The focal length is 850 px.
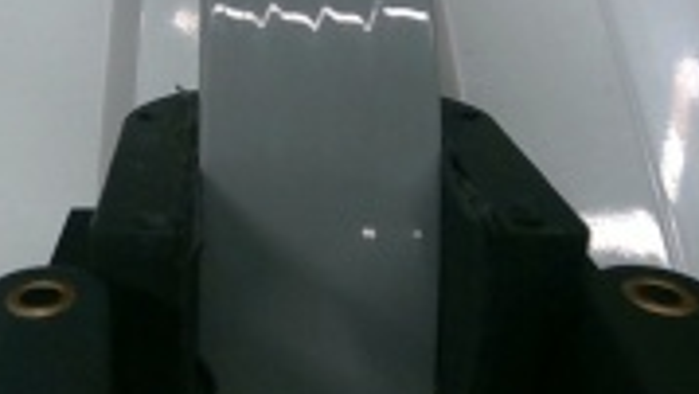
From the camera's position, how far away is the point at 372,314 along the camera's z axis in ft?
0.275

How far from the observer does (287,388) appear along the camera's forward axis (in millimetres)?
84

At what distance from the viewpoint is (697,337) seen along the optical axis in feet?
0.224

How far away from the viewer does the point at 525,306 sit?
0.075m

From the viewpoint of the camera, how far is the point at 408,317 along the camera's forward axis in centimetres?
8.4
